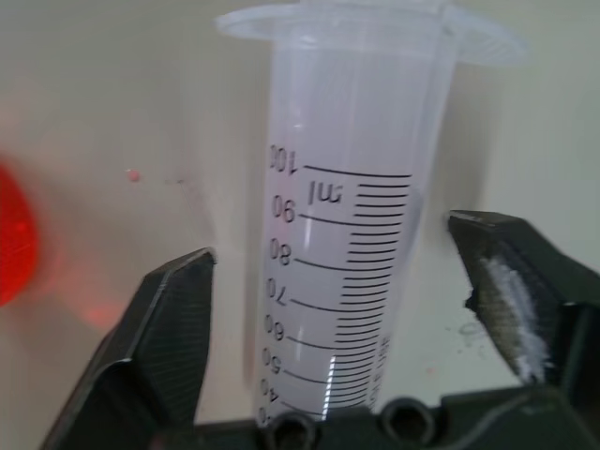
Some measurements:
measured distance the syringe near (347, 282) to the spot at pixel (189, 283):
3.7 centimeters
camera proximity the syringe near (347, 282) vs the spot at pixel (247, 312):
the syringe near (347, 282)
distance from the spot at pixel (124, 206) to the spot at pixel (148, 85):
3.5 centimeters
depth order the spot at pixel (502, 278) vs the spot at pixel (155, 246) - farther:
the spot at pixel (155, 246)
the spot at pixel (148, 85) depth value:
9.5 centimeters
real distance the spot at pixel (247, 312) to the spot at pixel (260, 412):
3.0 centimeters
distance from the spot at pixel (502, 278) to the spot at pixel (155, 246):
9.0 centimeters
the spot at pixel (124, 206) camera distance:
10.6 centimeters
